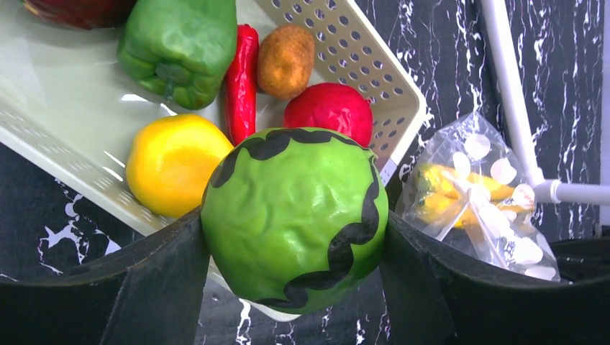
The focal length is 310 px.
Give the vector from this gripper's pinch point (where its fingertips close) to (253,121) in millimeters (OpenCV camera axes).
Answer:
(-34, -61, 100)

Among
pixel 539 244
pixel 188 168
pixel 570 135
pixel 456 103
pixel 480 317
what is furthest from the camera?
pixel 570 135

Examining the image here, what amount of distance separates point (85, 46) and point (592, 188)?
1.862ft

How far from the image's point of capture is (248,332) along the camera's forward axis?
10.93 inches

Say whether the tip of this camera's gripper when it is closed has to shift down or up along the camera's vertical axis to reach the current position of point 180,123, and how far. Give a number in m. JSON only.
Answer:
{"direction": "up", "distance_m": 0.052}

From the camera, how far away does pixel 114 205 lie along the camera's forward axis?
0.528ft

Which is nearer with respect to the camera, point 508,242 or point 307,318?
point 508,242

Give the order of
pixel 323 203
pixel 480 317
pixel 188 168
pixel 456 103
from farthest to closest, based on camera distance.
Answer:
pixel 456 103
pixel 188 168
pixel 323 203
pixel 480 317

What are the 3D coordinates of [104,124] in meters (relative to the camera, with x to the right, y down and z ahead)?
(-0.140, -0.037, 0.222)

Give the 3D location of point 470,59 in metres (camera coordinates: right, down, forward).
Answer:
(0.231, -0.158, 0.417)

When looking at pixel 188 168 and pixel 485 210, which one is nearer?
pixel 188 168

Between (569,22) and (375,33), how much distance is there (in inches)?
21.51

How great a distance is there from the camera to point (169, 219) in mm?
215

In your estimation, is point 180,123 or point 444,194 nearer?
point 180,123

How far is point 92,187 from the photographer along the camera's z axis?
0.15 m

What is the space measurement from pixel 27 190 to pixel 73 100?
0.220ft

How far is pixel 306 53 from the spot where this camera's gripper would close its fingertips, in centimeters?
13.3

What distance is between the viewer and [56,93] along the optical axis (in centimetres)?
20.9

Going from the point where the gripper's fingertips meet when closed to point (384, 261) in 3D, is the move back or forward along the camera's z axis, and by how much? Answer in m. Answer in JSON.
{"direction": "back", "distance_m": 0.023}

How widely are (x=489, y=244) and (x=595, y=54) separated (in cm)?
59.4

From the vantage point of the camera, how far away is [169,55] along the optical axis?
18.3cm

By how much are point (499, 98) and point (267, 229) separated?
481 mm

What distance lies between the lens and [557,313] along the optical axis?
0.05 m

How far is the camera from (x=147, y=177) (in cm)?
19.0

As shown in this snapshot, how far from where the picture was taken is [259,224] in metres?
0.10

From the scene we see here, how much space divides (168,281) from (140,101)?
184mm

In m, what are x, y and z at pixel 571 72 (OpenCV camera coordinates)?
(0.487, -0.185, 0.549)
